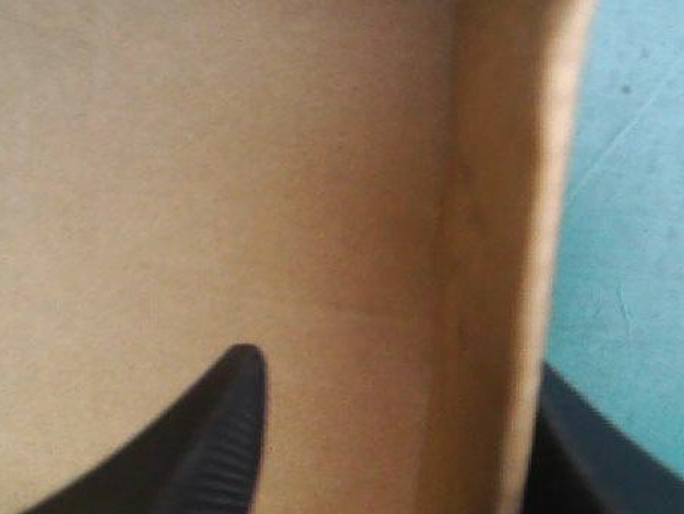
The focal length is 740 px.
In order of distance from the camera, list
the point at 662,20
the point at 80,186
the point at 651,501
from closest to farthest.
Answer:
the point at 651,501 < the point at 662,20 < the point at 80,186

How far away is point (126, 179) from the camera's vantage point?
0.645ft

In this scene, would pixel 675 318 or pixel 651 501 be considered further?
pixel 675 318

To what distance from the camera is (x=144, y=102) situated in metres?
0.191

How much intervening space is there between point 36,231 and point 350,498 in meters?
0.112

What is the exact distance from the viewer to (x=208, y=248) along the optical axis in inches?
7.82

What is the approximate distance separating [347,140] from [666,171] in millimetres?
79

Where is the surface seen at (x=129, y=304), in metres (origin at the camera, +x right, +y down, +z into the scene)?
(-0.057, 0.013, 0.205)

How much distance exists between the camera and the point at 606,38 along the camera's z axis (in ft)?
0.569

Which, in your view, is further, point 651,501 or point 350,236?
point 350,236

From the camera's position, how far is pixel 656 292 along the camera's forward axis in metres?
0.187

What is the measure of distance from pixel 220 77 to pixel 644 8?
0.105m

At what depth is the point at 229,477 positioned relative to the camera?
3.44 inches

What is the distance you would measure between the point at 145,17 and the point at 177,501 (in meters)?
0.141

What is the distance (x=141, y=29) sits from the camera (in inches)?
7.34

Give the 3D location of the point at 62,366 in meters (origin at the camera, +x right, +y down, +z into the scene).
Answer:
(-0.077, 0.030, 0.212)

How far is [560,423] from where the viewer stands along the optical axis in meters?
0.094

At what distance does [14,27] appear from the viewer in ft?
0.624

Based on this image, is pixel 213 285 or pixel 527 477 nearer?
pixel 527 477

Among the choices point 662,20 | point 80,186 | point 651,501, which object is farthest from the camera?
point 80,186

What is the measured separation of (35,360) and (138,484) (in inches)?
5.76

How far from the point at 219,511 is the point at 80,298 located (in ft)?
0.454

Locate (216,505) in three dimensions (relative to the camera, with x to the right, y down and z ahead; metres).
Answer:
(-0.013, 0.026, 0.080)
